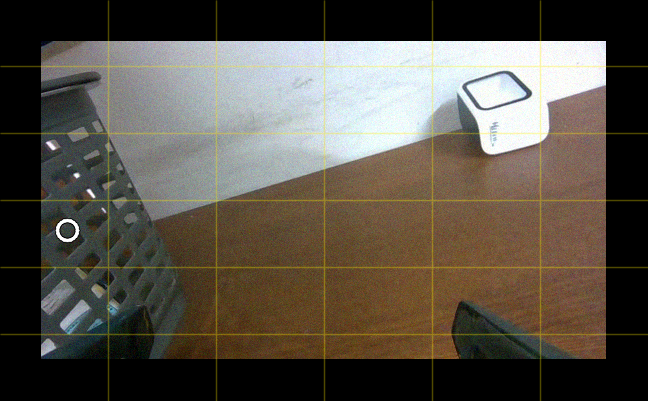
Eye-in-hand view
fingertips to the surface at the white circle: 25.3 cm
